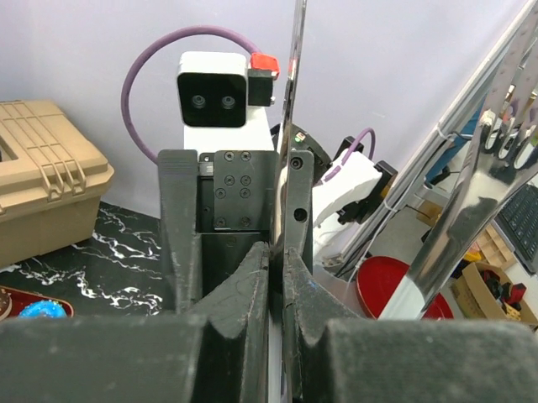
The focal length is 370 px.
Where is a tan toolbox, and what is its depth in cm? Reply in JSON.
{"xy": [21, 174], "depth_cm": 53.9}
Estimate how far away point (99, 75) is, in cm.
69.3
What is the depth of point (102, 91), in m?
0.713
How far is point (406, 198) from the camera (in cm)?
81.4
